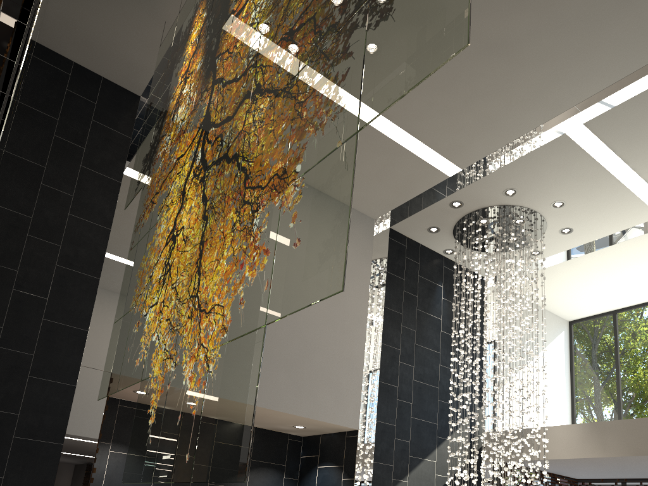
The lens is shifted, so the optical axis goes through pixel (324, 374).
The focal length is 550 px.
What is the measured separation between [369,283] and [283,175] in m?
5.68

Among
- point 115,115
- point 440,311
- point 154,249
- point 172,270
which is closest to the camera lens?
point 172,270

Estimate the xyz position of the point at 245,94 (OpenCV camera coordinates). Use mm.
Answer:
(-396, -1417, 2766)

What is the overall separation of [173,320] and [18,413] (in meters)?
2.86

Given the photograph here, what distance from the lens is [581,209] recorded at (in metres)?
7.31

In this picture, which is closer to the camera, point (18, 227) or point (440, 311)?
point (18, 227)

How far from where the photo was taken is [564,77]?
5298 millimetres

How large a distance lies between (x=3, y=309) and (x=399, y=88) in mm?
4533

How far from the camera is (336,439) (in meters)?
7.52

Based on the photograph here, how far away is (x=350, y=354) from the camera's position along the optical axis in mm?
7327

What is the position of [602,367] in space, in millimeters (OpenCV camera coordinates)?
(5206, -114, 10192)

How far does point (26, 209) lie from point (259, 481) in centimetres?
438

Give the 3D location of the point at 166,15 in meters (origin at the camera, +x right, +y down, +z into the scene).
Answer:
(-1.46, -3.32, 5.05)

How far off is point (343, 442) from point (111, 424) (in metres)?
2.96

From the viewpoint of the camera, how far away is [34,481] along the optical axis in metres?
4.85

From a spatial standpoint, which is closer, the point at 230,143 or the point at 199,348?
the point at 199,348

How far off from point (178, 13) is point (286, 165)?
3.96 meters

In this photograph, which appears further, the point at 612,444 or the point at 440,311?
the point at 440,311

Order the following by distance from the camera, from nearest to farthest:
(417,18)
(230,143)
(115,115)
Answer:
1. (417,18)
2. (230,143)
3. (115,115)

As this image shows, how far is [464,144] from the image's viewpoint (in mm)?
6330

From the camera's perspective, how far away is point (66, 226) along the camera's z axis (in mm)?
5368

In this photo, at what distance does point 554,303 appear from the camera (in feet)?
33.5

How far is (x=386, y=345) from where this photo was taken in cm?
776
